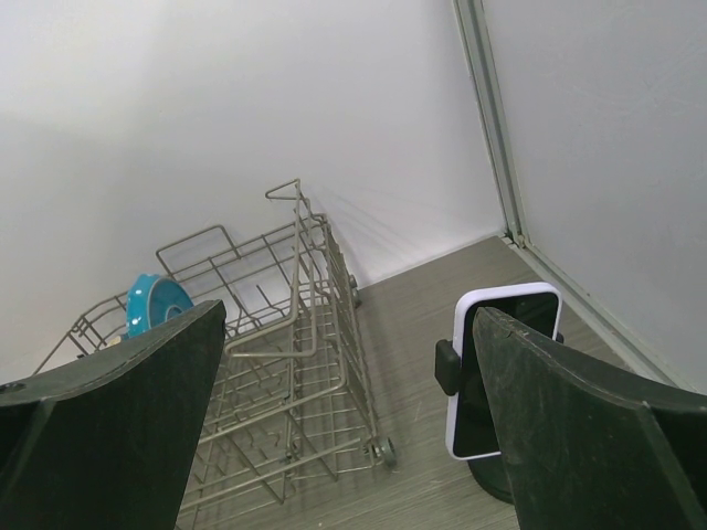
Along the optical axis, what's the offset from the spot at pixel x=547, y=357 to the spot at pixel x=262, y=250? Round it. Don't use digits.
sixty-nine centimetres
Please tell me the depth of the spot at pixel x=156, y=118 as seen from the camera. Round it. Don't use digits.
sixty-six centimetres
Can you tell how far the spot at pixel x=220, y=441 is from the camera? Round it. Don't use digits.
sixty-one centimetres
